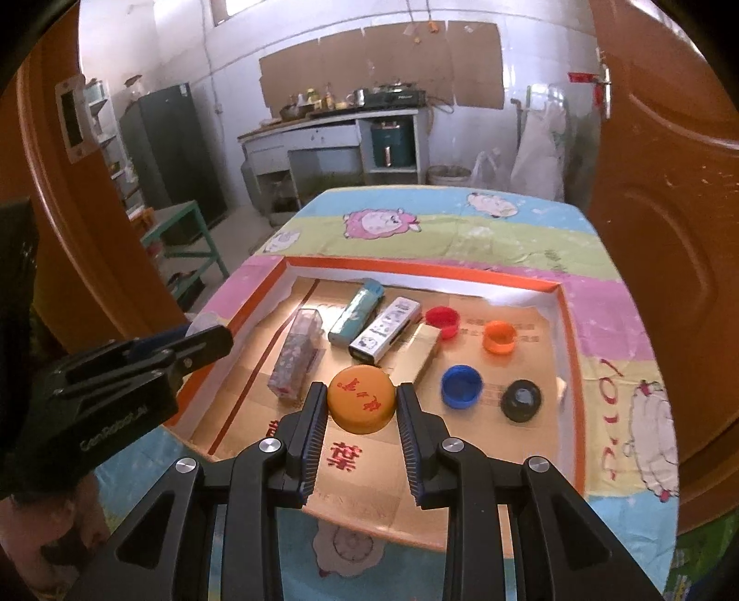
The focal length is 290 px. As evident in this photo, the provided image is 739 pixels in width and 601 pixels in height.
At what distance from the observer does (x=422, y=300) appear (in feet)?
0.899

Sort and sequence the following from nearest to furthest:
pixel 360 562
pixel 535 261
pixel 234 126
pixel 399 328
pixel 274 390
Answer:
pixel 360 562 → pixel 274 390 → pixel 399 328 → pixel 535 261 → pixel 234 126

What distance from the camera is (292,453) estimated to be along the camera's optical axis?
0.238 feet

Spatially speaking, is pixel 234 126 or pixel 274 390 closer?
pixel 274 390

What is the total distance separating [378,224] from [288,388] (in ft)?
0.966

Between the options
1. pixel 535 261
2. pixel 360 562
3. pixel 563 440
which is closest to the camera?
pixel 360 562

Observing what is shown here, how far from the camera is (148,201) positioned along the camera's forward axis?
1764 millimetres

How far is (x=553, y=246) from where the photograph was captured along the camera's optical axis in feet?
1.067

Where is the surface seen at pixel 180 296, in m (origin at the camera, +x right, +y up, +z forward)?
(-1.076, 0.117, 1.425)

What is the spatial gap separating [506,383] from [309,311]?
175mm

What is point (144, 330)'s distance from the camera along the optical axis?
0.255 metres

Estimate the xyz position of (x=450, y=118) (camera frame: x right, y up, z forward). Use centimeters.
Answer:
(55.7, 128.6, 147.0)

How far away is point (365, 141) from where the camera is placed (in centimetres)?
141.9

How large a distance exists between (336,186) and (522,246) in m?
1.707

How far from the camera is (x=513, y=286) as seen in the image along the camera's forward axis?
0.799 ft

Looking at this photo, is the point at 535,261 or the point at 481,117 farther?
the point at 481,117

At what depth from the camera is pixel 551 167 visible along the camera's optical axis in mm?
942

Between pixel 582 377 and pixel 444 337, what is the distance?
0.119 m

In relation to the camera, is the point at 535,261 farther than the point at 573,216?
No

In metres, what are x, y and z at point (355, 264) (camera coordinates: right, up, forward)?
(-0.009, 0.054, 0.294)

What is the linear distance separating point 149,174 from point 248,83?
1.110 m

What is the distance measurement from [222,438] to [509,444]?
21.7 cm

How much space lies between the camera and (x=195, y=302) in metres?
1.491
